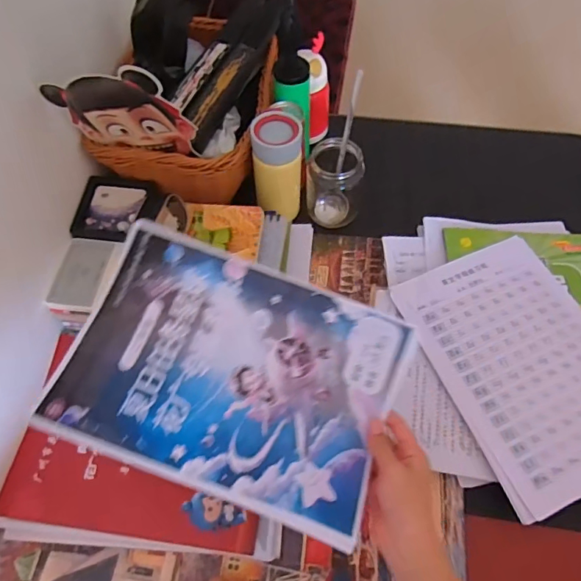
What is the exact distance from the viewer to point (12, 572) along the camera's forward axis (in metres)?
0.48

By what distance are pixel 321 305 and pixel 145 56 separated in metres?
0.46

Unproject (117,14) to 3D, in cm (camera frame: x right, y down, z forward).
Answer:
(-24.5, -39.1, 66.4)

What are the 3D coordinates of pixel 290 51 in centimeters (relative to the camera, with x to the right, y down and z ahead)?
(0.0, -30.4, 59.7)

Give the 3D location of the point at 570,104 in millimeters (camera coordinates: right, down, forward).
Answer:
(803, -535, 1348)

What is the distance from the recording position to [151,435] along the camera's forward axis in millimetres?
405

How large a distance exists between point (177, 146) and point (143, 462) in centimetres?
35.6

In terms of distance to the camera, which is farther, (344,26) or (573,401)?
(344,26)

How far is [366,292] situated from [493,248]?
0.581 ft

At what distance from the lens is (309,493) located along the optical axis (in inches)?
15.12

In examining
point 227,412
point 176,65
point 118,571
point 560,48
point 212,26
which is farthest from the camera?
point 560,48

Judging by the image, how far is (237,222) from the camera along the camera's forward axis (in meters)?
0.60

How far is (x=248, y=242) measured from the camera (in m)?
0.59

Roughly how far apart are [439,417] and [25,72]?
1.873 feet

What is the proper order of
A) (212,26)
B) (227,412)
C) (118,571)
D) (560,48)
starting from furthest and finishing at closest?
(560,48) → (212,26) → (118,571) → (227,412)

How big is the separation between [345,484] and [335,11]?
1.44 m

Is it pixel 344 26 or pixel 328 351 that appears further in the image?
pixel 344 26

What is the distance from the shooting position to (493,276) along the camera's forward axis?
60.6 centimetres

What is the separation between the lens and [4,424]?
488 millimetres

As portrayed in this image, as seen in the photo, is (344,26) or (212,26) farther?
(344,26)

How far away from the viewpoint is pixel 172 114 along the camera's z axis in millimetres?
502

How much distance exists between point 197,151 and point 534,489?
0.53 m

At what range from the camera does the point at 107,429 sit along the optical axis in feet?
1.33
